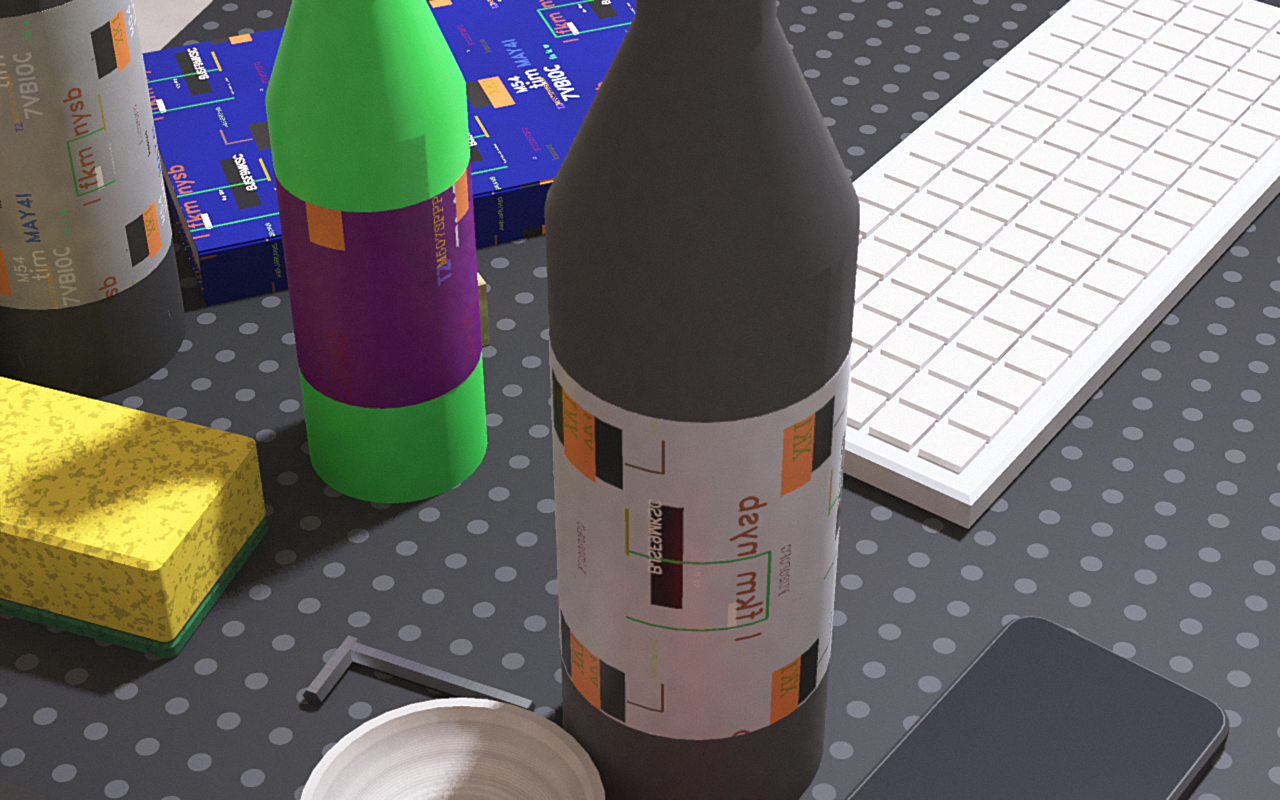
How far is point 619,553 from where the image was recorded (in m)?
0.57

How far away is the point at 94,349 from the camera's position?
2.518 feet

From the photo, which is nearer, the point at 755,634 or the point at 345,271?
the point at 755,634

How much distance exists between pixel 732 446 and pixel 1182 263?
335 mm

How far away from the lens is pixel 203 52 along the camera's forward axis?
3.008 feet

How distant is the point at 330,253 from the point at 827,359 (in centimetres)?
19.8

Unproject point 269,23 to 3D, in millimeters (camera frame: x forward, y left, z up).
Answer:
(983, 162, 165)

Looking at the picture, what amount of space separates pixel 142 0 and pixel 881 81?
1612mm

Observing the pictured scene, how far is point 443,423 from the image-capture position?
72.3 cm

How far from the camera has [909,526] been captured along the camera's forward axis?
72.7 centimetres

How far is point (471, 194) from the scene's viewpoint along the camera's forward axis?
27.33 inches

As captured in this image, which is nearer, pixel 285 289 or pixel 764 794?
pixel 764 794

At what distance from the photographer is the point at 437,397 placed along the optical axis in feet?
2.35

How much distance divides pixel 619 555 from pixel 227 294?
303 millimetres

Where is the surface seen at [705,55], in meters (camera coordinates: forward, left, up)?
(0.495, -0.014, 0.076)

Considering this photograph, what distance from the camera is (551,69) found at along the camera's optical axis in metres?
0.91

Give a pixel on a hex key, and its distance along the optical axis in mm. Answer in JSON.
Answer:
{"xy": [403, 672], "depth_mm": 670}

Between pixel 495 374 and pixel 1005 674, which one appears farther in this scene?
pixel 495 374
